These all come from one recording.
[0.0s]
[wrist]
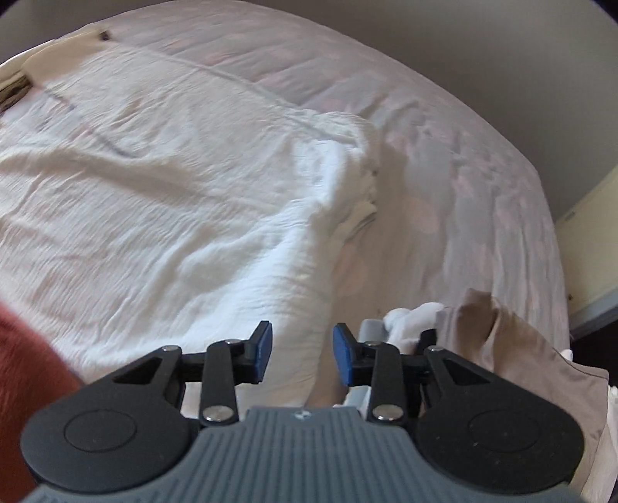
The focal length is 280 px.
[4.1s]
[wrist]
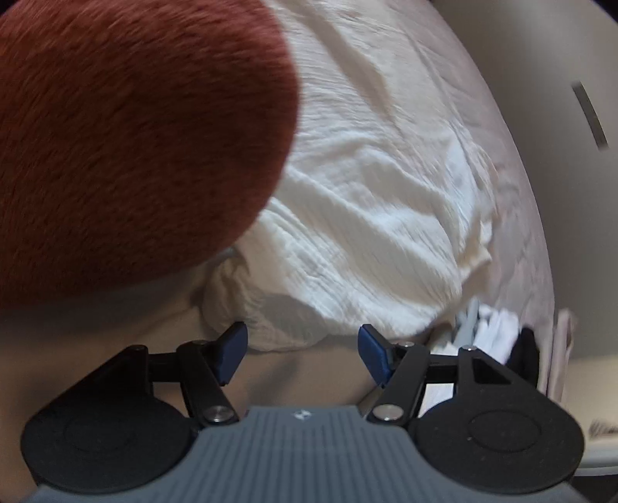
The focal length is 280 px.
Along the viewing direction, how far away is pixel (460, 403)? about 5.5 cm
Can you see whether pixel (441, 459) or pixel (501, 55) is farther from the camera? pixel (501, 55)
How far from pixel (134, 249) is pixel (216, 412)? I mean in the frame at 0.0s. about 28.3 cm
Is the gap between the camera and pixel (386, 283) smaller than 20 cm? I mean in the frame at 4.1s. no
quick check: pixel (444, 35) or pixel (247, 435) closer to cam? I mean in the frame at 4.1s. pixel (247, 435)
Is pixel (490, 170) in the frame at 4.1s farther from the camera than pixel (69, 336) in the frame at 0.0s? yes
